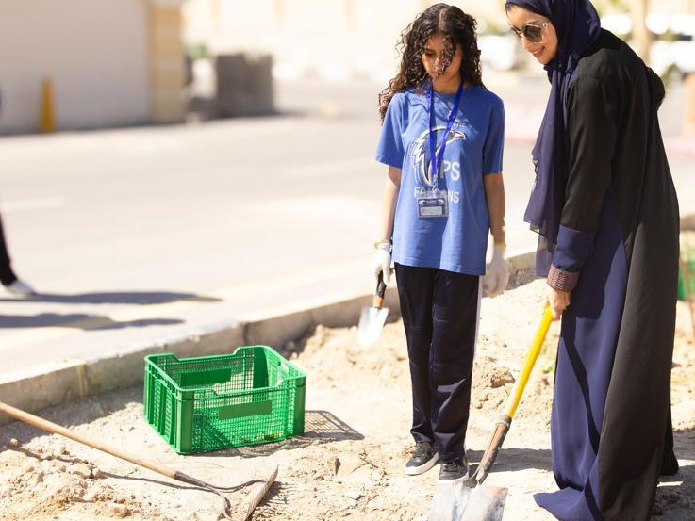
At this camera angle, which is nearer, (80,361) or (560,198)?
(560,198)

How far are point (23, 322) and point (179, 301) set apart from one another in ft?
3.41

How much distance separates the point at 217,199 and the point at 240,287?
4663 mm

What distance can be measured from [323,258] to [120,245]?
5.96 feet

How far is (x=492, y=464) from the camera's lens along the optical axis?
4.61 meters

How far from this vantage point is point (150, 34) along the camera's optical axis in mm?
23179

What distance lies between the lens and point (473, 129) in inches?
185

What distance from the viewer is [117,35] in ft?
73.9

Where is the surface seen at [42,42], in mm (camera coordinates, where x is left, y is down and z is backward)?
(5230, -3748, -21100)

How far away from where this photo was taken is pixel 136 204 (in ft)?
41.5

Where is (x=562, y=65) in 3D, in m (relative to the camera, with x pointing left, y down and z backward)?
(-0.76, -0.69, -4.23)

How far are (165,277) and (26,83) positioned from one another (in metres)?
13.1

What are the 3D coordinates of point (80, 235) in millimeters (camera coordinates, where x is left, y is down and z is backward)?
(2351, -225, -10803)

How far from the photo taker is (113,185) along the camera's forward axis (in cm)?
1425

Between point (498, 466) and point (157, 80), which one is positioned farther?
point (157, 80)

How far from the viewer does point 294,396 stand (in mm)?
5312

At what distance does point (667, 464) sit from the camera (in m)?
4.75

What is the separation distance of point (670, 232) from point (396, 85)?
128 centimetres

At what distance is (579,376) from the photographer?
440 cm

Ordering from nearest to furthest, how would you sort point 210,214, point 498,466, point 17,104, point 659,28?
point 498,466, point 210,214, point 17,104, point 659,28

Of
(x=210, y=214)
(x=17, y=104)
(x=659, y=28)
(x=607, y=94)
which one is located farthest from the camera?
(x=659, y=28)

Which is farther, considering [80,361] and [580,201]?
[80,361]

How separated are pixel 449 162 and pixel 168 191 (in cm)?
929
